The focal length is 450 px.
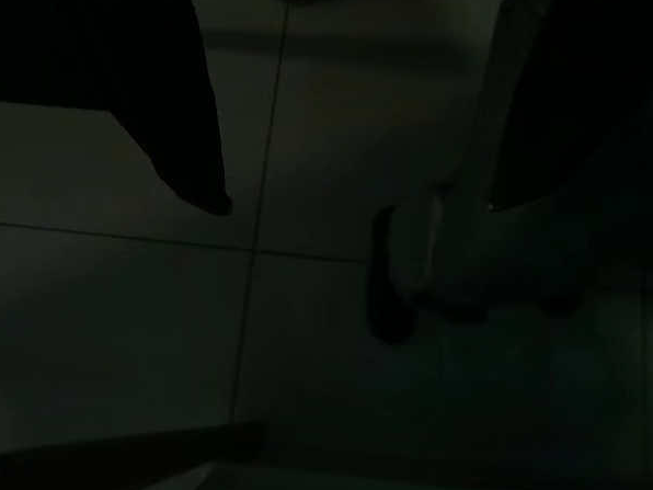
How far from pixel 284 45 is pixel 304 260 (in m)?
0.31

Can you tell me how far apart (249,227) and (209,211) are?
0.52 metres

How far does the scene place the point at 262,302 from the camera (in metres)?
0.58

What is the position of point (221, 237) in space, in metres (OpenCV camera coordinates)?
(-0.144, -0.011, 0.612)

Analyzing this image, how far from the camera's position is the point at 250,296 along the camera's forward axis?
58.4 centimetres

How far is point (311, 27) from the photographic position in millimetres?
635

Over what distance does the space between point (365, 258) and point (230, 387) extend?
247 mm

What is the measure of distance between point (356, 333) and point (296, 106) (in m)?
0.32

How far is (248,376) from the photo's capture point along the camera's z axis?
22.72 inches

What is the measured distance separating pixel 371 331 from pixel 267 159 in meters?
0.27

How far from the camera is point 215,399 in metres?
0.58

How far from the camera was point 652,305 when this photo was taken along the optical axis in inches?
22.45

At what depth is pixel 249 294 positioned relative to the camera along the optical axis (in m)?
0.60

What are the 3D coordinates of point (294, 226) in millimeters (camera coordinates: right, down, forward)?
(-44, -25, 608)

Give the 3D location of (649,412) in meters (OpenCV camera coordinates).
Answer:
(0.411, 0.213, 0.569)

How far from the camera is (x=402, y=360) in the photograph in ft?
1.81

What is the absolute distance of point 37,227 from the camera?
0.62 meters

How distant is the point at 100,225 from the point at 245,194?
214mm
